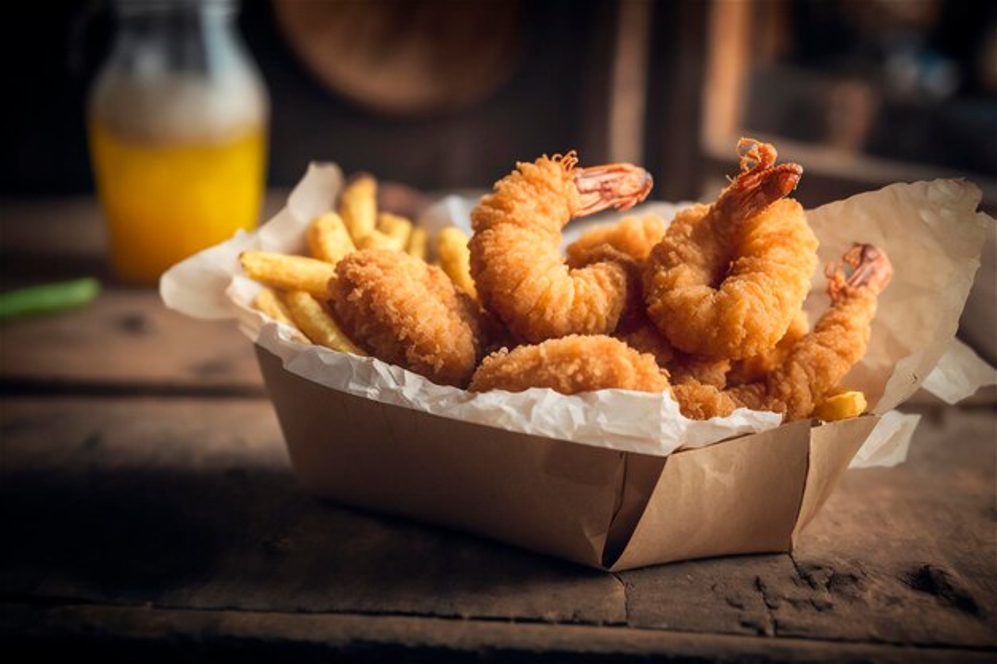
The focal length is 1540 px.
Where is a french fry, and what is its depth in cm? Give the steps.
Pixel: (289, 271)
Endpoints: (239, 261), (333, 277)
Size in pixels = sqrt((333 - 239)^2 + (277 - 261)^2) = 95 px
Real size ≈ 3.1 cm
Depth = focal length * real size / size in pixels = 1540 * 3.1 / 95 = 50.3 cm
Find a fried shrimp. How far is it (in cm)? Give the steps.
Pixel: (735, 263)
Endpoints: (688, 352), (785, 164)
Size in pixels = sqrt((785 - 688)^2 + (352 - 164)^2) = 212 px
Real size ≈ 6.4 cm
Depth = focal length * real size / size in pixels = 1540 * 6.4 / 212 = 46.5 cm
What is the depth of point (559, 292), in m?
0.47
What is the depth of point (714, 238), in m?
0.47
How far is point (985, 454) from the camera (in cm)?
56.4
